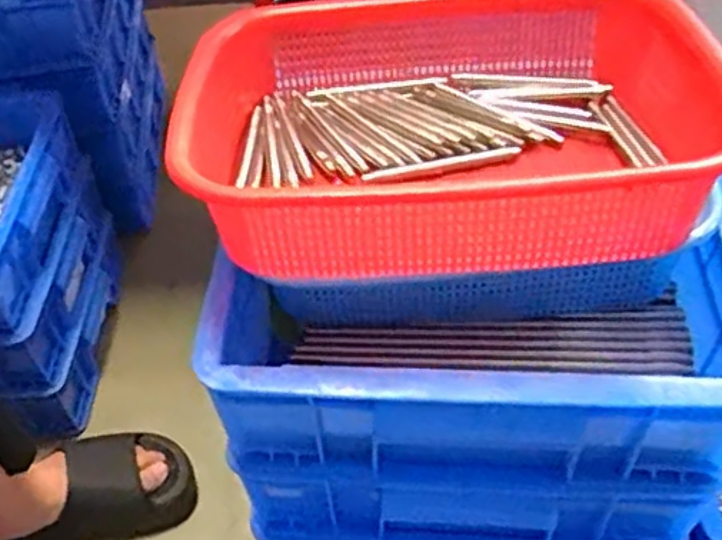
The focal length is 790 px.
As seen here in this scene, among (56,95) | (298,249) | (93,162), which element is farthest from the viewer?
(93,162)

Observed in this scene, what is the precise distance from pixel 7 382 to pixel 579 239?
2.299 feet

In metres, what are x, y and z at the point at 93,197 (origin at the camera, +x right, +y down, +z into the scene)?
(-0.357, -0.096, 1.034)

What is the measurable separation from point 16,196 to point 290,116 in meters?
0.44

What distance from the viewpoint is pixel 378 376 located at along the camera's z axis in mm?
420

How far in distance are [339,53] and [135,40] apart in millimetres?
784

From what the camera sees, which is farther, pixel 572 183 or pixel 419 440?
pixel 419 440

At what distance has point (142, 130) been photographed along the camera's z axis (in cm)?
121.0

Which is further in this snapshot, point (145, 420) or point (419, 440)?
point (145, 420)

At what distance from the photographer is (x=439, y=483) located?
492mm

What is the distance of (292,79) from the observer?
1.732ft

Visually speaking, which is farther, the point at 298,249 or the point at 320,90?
the point at 320,90

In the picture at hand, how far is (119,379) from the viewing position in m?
1.04

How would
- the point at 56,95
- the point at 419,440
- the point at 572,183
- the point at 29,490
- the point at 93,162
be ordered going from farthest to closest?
the point at 93,162 > the point at 56,95 > the point at 29,490 > the point at 419,440 > the point at 572,183

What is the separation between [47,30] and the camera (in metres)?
0.94

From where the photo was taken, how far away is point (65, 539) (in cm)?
87.2

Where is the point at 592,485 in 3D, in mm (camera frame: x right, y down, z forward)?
(139, 129, 488)

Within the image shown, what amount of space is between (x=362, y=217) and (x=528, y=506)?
247 mm

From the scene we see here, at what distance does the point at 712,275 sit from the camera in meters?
0.48

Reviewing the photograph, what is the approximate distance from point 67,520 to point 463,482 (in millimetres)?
563

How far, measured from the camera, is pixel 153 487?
2.835ft

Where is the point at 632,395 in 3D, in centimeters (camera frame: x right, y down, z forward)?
(13.4, 6.2, 40.1)

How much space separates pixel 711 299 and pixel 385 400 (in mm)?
218
